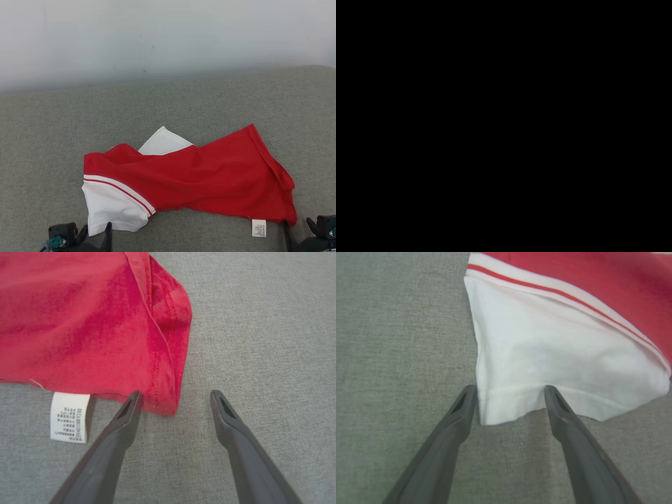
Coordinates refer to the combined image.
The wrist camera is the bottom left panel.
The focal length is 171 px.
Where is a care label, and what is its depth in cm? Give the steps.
Location: (69, 416)
Endpoints: (68, 442), (72, 393)
Span in pixels = sqrt((72 - 68)^2 + (442 - 393)^2) = 49 px
Real span ≈ 3.3 cm
Depth = focal length * real span / span in pixels = 171 * 3.3 / 49 = 11.5 cm
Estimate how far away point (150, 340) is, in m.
0.14
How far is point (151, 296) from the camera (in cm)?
14.5
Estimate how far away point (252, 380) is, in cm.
13.1
